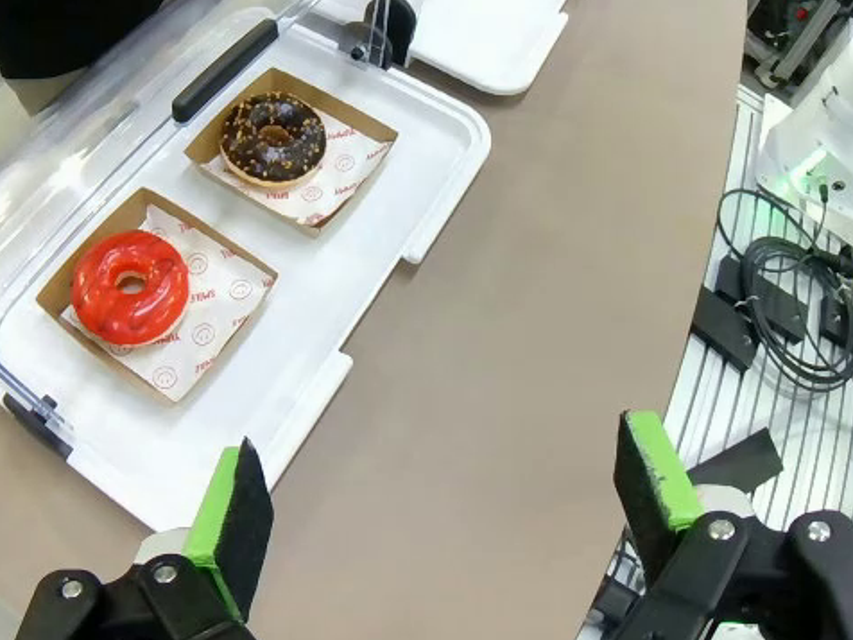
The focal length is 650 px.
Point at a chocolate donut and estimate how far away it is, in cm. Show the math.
Location: (271, 144)
Endpoints: (226, 117), (318, 162)
Span in the image = √((318 - 226)² + (162 - 117)²) = 102 px
True span ≈ 9.0 cm
Distance from the camera = focal length · true span / span in the image = 650 · 9.0 / 102 = 57.4 cm
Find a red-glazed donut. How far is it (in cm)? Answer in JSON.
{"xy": [120, 316], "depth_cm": 44.0}
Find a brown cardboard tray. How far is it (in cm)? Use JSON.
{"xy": [276, 81], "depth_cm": 59.1}
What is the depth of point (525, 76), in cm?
64.1
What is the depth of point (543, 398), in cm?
50.1
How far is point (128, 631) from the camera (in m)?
0.088
